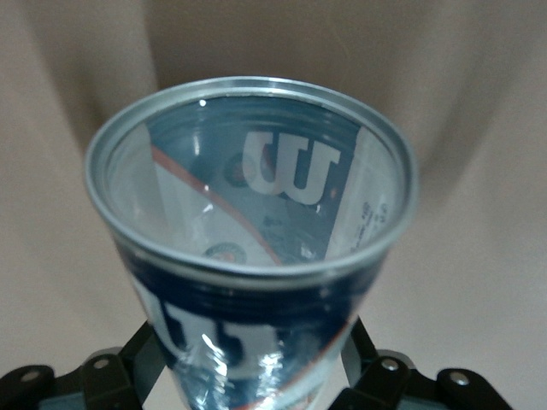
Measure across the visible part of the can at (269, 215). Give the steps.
True size ~ 11.8 cm
Opposite edges: (207, 79), (335, 359)
Apparent size = sqrt((335 - 207)**2 + (359 - 79)**2) = 308 px
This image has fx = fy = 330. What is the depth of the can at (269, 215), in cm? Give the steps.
Depth = focal length * true size / apparent size = 330 * 11.8 / 308 = 12.6 cm
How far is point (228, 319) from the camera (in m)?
0.102
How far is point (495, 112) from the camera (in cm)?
11.1
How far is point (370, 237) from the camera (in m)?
0.140
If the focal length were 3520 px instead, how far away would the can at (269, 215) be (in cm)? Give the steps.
Depth = focal length * true size / apparent size = 3520 * 11.8 / 308 = 134.9 cm
